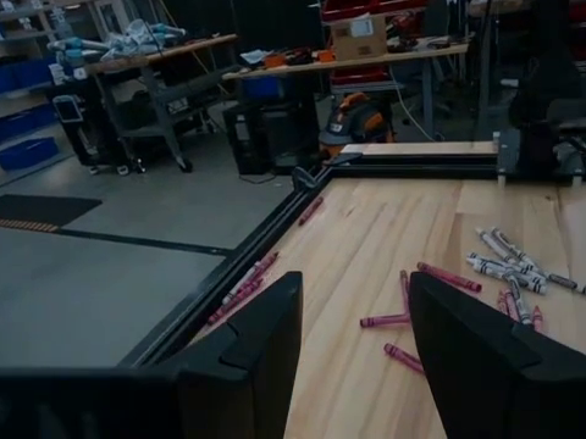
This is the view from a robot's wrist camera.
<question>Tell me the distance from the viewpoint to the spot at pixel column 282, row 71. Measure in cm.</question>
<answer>~285.5 cm</answer>
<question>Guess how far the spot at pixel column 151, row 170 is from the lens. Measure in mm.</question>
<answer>~3959 mm</answer>
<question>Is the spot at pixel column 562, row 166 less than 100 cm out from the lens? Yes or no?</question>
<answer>yes</answer>
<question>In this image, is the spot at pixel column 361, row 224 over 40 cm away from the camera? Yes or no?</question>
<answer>yes</answer>
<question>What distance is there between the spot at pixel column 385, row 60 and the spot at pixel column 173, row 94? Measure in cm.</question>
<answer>~196.9 cm</answer>
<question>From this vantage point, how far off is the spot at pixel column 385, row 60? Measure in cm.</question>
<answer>~248.4 cm</answer>
